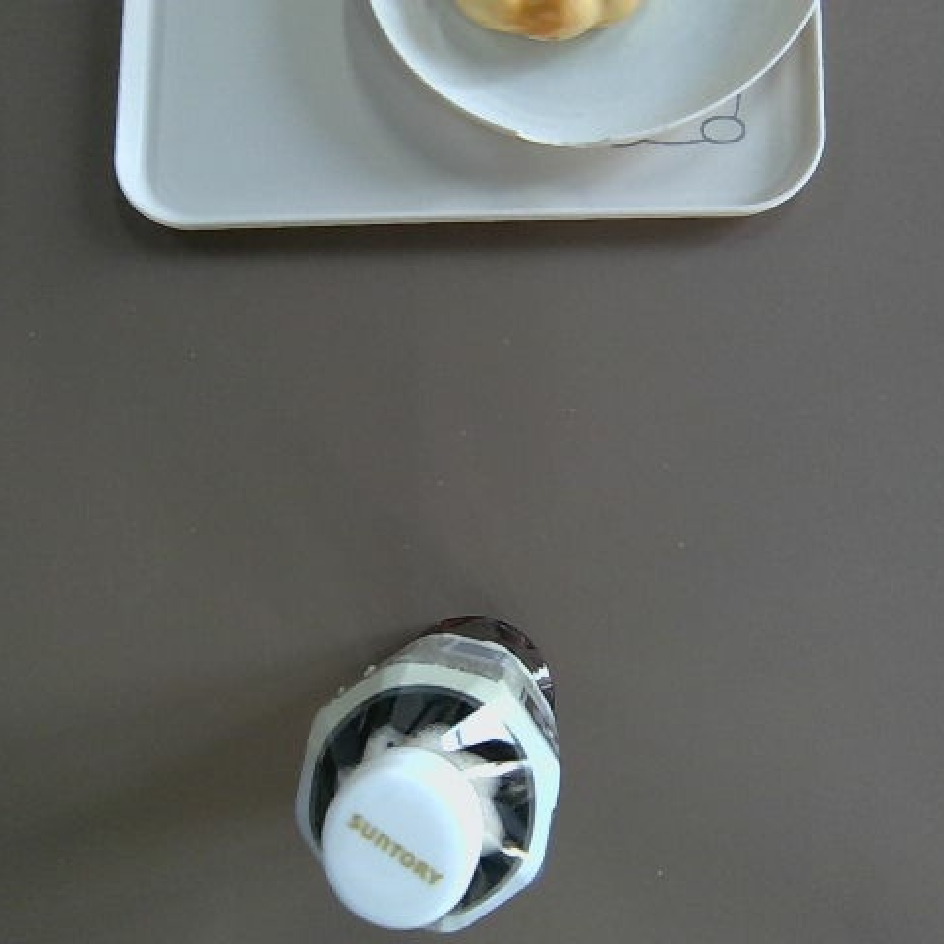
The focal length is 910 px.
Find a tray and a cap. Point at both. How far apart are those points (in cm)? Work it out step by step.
Tray: pixel (266, 113), depth ≈ 41.9 cm
Cap: pixel (402, 834), depth ≈ 17.9 cm
Difference in the image plane ≈ 24.7 cm
Depth difference = 41.9 - 17.9 = 24.0 cm
Straight-line distance = sqrt(difference in the image plane^2 + depth difference^2) = sqrt(24.7^2 + 24.0^2) = 34.4 cm
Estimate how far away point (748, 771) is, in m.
0.368
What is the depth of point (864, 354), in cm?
37.9
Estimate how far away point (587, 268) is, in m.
0.396
